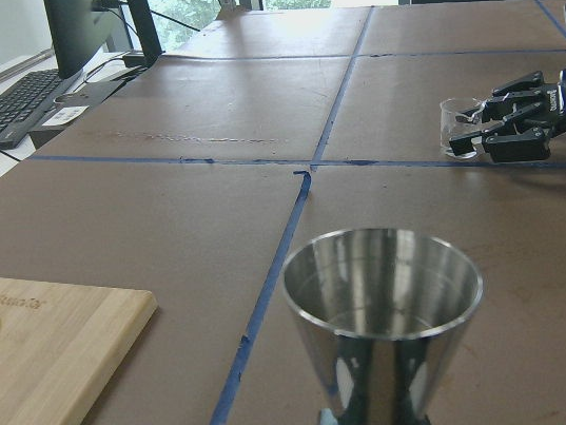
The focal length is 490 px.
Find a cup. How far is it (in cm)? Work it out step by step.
Location: (460, 113)
Edge pixels: (441, 128), (482, 128)
Apparent size = 482 - 441 = 41 px
Actual size ~ 4.7 cm
Depth = focal length * actual size / apparent size = 490 * 4.7 / 41 = 56.2 cm
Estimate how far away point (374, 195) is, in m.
0.524
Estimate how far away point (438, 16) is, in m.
1.131
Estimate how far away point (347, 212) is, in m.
0.501
